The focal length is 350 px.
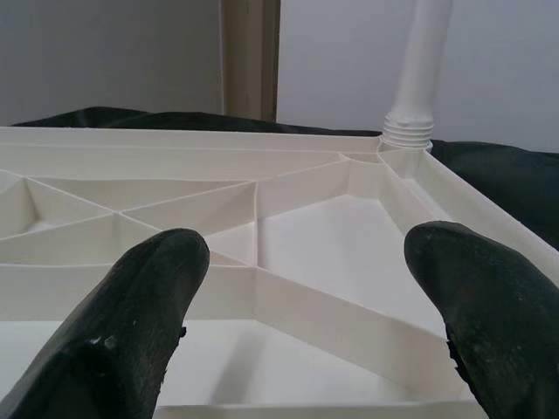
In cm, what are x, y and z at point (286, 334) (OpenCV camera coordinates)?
(0.3, 6.1, 16.5)

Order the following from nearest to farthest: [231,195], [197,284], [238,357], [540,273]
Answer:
[540,273] < [197,284] < [238,357] < [231,195]

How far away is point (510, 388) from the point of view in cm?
6.2

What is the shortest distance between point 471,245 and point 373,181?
0.223 meters

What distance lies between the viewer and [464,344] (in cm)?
7.5

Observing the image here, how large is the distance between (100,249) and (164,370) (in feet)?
0.489

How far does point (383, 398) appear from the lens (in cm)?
13.6

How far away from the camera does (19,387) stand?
0.181 ft

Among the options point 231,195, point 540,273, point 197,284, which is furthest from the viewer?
point 231,195

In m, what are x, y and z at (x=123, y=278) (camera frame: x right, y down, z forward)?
(-0.030, 0.014, 0.068)

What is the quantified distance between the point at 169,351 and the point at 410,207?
205 mm

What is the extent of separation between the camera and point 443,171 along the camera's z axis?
28.4 cm

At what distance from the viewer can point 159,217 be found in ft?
0.712

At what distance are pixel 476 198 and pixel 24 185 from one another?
0.304 meters

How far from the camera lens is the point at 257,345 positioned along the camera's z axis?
0.159 metres

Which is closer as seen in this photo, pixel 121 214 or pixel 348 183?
pixel 121 214

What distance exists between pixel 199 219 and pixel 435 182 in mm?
191

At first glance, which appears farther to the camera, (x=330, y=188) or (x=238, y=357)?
(x=330, y=188)

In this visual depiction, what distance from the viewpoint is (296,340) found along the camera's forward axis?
0.163 meters

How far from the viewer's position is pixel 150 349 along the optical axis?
2.60 inches

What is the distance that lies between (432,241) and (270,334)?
0.334 feet

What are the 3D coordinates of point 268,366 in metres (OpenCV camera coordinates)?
(-0.005, 0.068, 0.149)

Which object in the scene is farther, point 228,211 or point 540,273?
point 228,211
